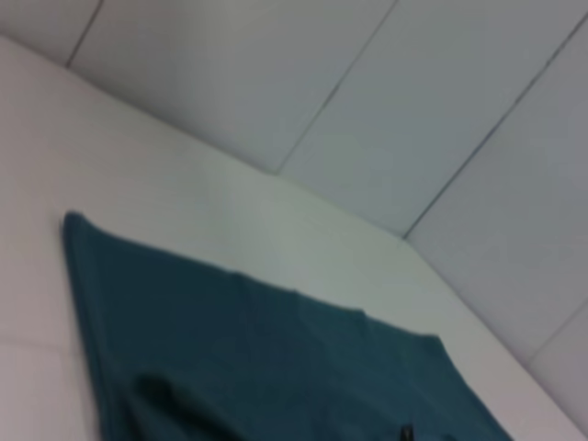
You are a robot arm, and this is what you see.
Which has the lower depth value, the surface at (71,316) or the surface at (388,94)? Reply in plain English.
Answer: I'd say the surface at (71,316).
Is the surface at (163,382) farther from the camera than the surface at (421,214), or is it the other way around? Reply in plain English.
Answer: It would be the surface at (421,214).
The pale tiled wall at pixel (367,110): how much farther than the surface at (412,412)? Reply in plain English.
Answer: About 465 mm further away.
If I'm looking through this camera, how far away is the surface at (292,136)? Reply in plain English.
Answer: Close to 989 mm.
